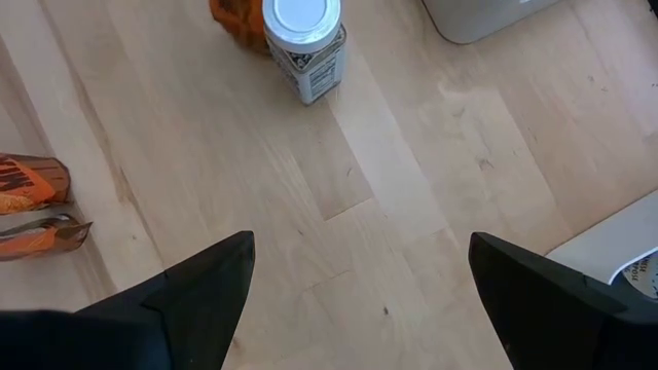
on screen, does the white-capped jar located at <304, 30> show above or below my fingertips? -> above
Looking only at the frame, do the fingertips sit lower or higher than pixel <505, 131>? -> lower
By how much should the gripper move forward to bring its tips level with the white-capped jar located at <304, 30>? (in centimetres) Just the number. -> 10.9
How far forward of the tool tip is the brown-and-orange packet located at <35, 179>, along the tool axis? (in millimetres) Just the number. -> 144
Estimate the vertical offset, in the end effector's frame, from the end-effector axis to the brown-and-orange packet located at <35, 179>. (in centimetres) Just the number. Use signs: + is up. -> -2.9
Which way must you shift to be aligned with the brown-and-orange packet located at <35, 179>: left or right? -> left
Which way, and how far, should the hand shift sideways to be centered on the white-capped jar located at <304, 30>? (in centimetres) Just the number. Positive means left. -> +2.5
